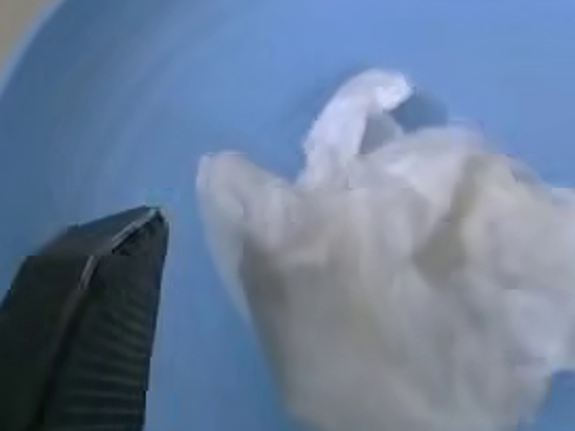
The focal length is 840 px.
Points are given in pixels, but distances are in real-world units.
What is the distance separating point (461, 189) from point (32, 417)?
0.344 ft

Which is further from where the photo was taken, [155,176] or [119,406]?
[155,176]

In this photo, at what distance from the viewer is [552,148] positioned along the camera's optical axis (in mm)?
178

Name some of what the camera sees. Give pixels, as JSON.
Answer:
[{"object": "crumpled tissue", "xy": [413, 286]}]

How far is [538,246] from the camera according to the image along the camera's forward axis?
0.148 metres

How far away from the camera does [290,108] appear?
177mm

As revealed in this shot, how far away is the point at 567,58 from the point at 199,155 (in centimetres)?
9.1

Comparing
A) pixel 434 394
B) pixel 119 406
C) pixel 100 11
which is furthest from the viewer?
pixel 100 11

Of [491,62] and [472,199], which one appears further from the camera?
[491,62]

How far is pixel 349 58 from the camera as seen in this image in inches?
7.34

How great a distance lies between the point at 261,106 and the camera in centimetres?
17.6

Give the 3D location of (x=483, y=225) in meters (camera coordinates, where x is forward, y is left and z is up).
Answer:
(0.149, -0.035, -0.002)

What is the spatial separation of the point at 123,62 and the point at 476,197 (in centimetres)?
7.5

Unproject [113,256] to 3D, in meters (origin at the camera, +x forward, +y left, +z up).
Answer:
(0.082, 0.017, -0.004)

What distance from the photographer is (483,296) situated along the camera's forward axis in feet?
0.470

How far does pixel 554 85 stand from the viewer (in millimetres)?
189

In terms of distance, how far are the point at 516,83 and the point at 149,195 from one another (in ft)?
0.287

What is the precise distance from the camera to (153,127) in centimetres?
16.7
